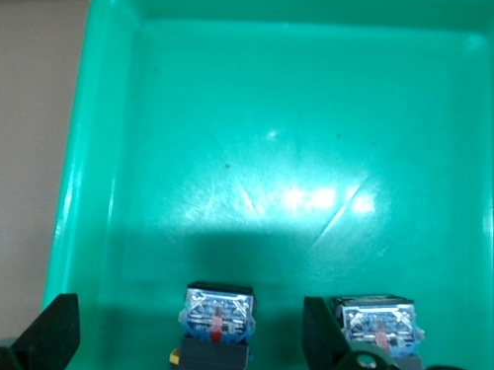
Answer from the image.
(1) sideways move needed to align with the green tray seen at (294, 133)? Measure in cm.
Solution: 5.5 centimetres to the right.
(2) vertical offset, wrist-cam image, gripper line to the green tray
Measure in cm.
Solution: 7.2 centimetres up.
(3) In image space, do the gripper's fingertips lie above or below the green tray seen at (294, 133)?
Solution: Below.
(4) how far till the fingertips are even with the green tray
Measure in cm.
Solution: Approx. 6.7 centimetres.
